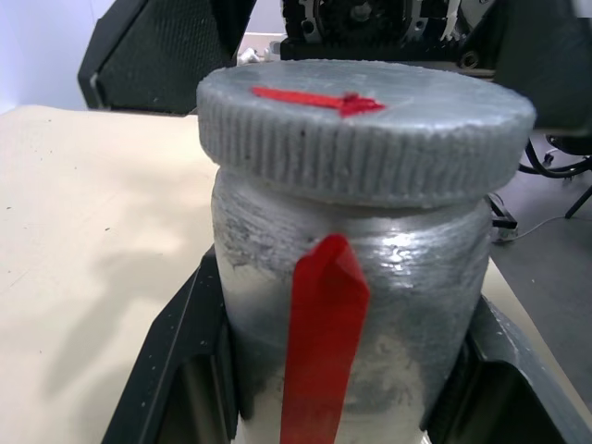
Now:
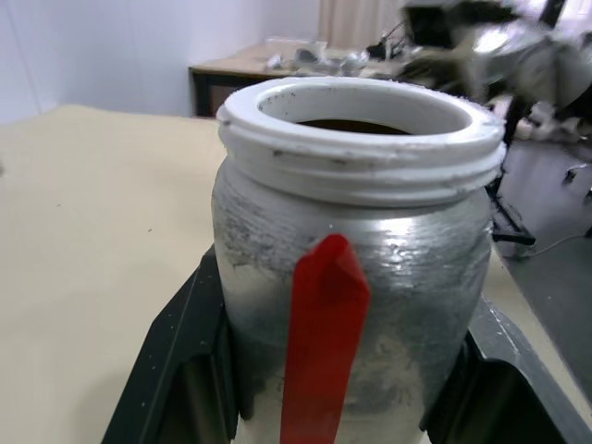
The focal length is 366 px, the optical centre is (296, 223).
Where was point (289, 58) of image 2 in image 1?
[263, 50]
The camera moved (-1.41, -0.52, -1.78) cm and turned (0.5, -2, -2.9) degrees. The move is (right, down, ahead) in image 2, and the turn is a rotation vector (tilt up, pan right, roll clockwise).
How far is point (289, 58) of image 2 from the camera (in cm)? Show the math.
Match in image 1: (263, 50)
Lens distortion: small
Corrected for the turn = (263, 50) rotated by (-0.5, 2, 2.9) degrees = (285, 53)
Disparity in y = 53 − 58 = -5 px, too small to triangulate
Depth ≈ 126.5 cm
